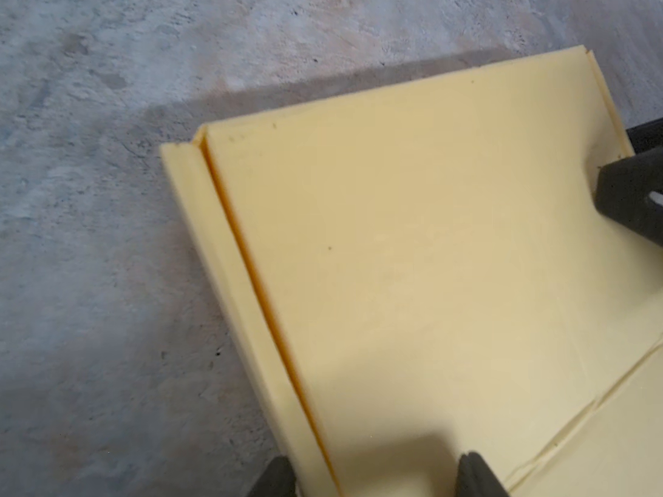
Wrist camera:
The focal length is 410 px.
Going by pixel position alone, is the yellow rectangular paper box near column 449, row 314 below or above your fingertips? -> above
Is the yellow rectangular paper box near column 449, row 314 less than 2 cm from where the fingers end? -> nope
